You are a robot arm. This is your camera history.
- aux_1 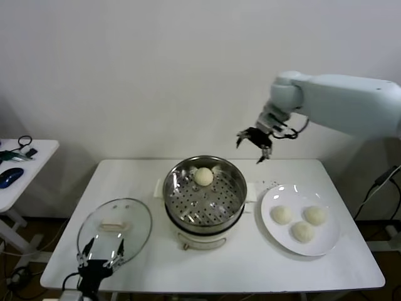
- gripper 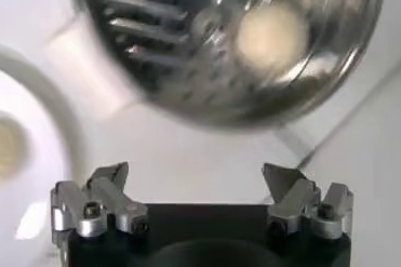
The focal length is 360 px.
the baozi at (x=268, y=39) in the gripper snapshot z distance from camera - 0.348 m
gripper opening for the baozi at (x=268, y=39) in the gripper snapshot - 0.071 m
